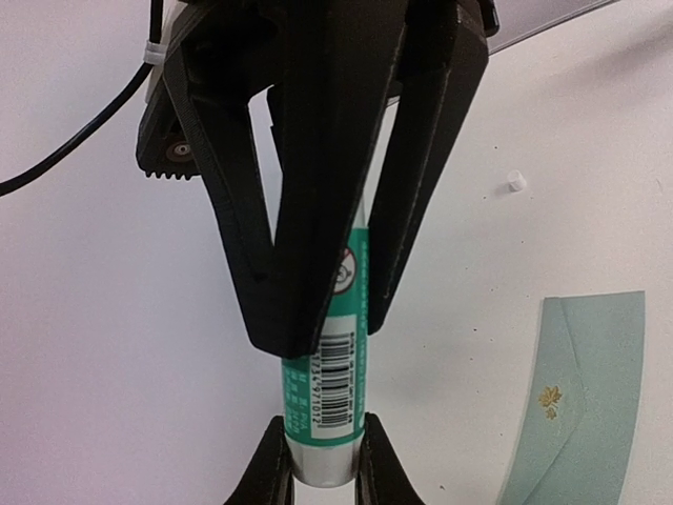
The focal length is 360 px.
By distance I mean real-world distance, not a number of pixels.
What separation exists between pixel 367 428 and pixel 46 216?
1.869ft

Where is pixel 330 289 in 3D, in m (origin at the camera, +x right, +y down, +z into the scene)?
(0.001, 0.008, 0.062)

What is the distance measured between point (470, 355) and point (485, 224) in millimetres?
173

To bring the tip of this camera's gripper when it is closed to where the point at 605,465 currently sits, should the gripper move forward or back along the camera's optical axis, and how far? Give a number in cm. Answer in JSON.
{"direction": "forward", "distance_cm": 10.3}

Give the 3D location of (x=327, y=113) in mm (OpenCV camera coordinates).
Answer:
(0, -19, 50)

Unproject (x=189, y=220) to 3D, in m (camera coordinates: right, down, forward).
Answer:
(-0.230, -0.043, 0.571)

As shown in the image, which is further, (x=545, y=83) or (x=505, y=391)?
(x=545, y=83)

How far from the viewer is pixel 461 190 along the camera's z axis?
504 millimetres

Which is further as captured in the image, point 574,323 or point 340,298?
point 574,323

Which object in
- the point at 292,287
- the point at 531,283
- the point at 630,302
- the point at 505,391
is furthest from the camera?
the point at 531,283

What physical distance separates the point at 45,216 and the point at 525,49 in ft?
2.787

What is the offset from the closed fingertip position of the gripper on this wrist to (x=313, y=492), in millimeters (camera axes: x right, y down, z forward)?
(-19, 307, 343)

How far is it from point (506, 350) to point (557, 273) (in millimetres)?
100

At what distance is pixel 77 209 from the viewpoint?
18.20 inches

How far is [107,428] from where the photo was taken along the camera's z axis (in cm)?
43.3

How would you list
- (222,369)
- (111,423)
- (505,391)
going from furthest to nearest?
(222,369) → (111,423) → (505,391)

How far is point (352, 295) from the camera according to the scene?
7.0 centimetres

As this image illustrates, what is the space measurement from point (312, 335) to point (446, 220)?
47.6cm

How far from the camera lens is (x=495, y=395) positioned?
0.320m

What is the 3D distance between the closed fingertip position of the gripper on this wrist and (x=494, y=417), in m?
0.300

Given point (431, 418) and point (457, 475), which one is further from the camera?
point (431, 418)

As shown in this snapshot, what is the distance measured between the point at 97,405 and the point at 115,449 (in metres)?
0.078

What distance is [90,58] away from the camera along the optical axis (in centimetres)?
48.5

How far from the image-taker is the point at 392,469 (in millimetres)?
65

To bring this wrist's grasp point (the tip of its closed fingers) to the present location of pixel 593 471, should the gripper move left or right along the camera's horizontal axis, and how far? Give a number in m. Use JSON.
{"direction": "right", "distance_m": 0.226}

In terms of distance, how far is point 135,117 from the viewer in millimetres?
535

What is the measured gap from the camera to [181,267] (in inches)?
21.67
